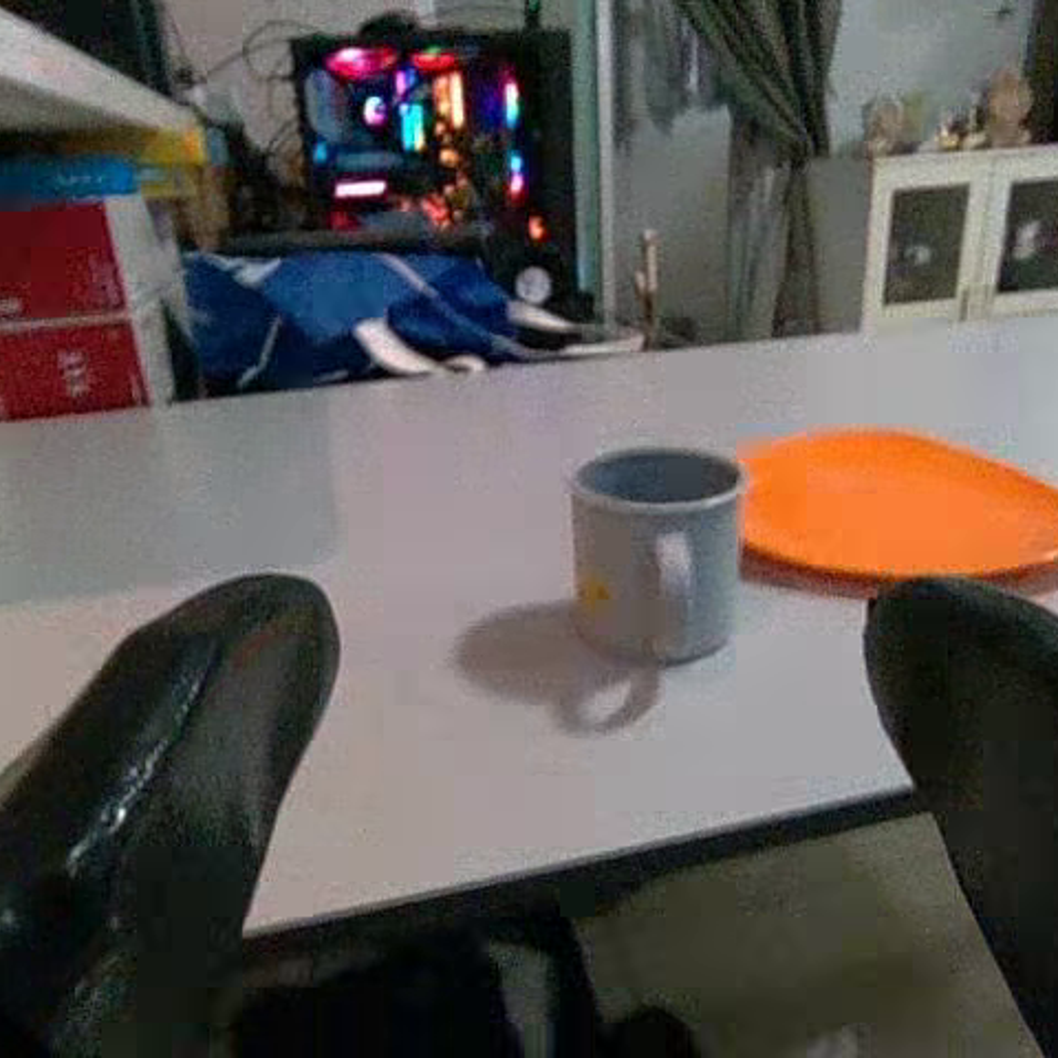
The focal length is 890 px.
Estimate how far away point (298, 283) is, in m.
0.967
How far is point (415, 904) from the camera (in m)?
0.277
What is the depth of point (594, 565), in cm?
39.0
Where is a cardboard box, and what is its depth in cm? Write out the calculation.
Position in the image: (67, 258)
Opposite edges: (52, 206), (62, 318)
Size in the image = sqrt((62 - 52)^2 + (318 - 206)^2) = 112 px
Real size: about 10.0 cm
Distance = focal length * real size / size in the image = 890 * 10.0 / 112 = 79.5 cm
